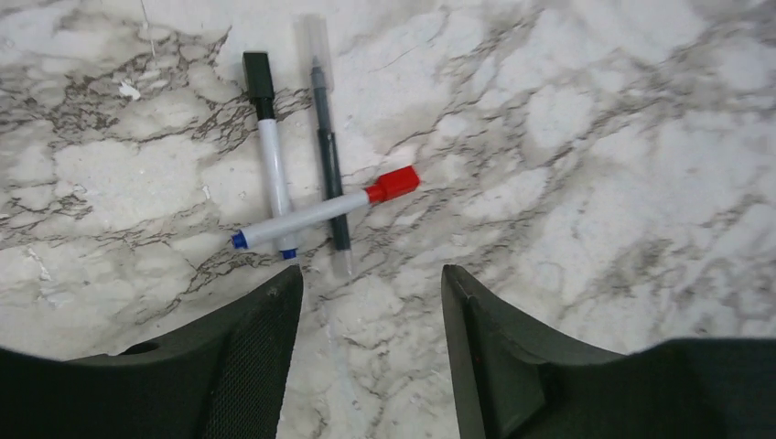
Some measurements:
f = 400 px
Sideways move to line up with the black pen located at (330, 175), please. Looks like 2.5 cm left.
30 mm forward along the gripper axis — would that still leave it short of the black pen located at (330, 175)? yes
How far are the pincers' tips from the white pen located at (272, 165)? The white pen located at (272, 165) is 8.9 cm away.
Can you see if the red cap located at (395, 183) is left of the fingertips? no
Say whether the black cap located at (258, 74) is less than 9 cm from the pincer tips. no
